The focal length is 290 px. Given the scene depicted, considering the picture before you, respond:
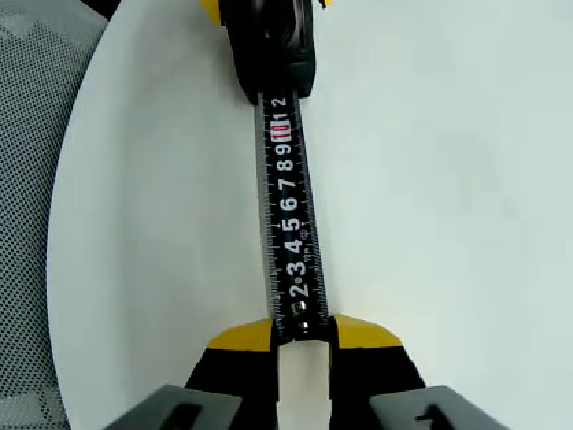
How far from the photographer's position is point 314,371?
12.5 cm

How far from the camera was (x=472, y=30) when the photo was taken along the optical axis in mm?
167

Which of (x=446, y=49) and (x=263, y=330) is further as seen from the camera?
(x=446, y=49)

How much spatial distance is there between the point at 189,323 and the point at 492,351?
0.529 feet

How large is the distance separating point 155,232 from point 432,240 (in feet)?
0.487

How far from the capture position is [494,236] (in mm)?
130

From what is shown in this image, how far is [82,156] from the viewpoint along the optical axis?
0.172 meters

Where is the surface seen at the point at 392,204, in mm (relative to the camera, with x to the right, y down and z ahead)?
(54, -5, 141)

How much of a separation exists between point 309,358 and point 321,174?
0.306 ft

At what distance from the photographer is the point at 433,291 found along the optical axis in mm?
128

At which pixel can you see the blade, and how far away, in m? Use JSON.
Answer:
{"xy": [292, 207], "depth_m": 0.134}

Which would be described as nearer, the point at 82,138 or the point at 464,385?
the point at 464,385

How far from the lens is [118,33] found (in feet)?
0.685

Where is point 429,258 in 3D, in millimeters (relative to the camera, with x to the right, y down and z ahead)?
(71, 23, 132)

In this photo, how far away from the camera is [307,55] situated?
5.23 inches

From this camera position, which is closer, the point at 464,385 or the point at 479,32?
the point at 464,385

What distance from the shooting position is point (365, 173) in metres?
0.147

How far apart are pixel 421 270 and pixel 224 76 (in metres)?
0.168
